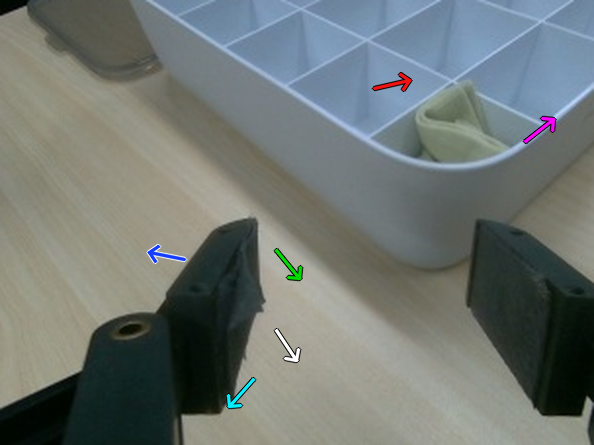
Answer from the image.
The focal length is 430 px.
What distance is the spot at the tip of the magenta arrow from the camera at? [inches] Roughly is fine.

approximately 6 inches

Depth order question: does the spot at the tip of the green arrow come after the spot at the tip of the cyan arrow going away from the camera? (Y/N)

Y

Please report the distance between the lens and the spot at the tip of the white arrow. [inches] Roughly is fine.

approximately 8 inches

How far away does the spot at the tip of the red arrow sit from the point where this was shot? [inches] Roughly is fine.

approximately 9 inches

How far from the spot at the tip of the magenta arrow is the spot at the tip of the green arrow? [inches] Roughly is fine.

approximately 5 inches

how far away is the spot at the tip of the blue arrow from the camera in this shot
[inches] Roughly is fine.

approximately 10 inches

